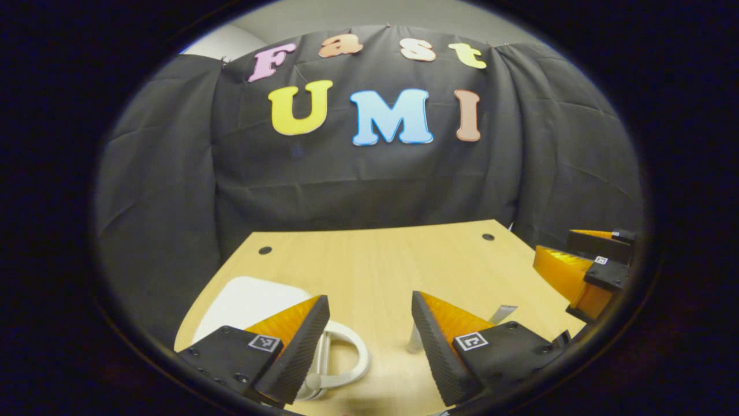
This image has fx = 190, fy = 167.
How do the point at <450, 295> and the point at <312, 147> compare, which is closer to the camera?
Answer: The point at <450, 295> is closest.
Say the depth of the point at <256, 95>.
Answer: Estimated at 859 mm.
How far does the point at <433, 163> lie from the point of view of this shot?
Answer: It's about 1032 mm away.
